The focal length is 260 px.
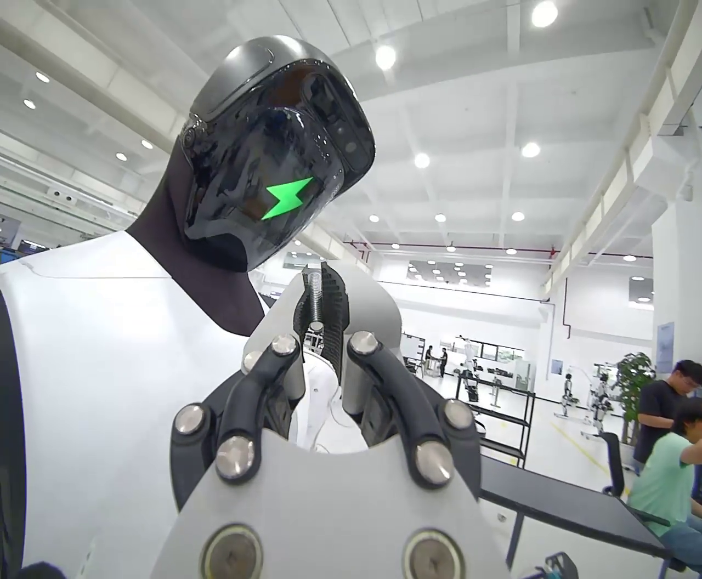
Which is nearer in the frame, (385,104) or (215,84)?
(215,84)

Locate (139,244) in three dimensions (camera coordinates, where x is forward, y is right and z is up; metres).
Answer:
(0.219, -0.165, 0.030)

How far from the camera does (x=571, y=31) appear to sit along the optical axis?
237.3 centimetres

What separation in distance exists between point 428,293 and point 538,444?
171.71 inches

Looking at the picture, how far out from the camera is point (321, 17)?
3080 millimetres

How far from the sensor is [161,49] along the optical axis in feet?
11.365

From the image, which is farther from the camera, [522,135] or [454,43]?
[522,135]

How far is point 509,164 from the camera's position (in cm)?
420.1

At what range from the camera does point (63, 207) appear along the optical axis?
4.955 m

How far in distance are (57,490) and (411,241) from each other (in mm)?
7915

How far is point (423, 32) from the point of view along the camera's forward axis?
2965 millimetres

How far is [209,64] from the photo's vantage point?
370.4cm

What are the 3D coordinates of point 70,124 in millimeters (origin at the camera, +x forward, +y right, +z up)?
(4206, -4526, 2661)

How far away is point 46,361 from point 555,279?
7.648m

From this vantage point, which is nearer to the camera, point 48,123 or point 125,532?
point 125,532

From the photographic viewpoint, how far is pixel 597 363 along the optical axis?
4.711m

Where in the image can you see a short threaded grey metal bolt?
(314, 302)

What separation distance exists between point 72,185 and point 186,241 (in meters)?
7.143
